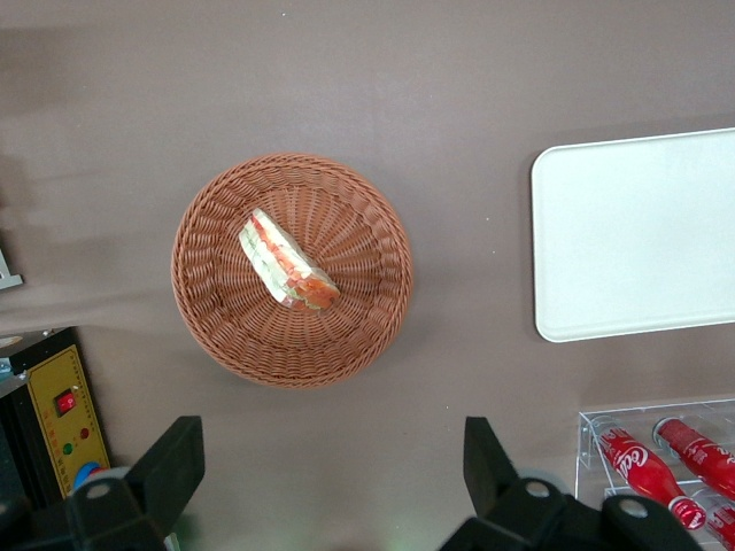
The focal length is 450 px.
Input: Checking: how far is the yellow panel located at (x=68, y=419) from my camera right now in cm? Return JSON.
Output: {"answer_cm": 56.3}
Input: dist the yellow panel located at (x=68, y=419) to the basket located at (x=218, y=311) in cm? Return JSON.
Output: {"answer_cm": 23.0}
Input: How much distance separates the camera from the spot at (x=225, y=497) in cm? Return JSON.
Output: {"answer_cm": 67.0}
